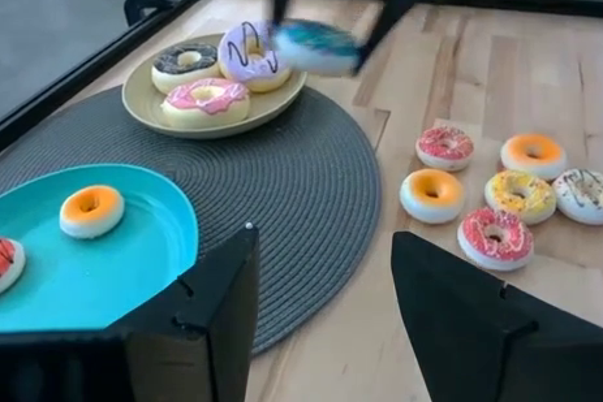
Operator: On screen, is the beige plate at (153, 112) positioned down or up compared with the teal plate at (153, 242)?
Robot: Up
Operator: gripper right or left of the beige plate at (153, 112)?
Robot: Right
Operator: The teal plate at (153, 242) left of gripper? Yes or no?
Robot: Yes
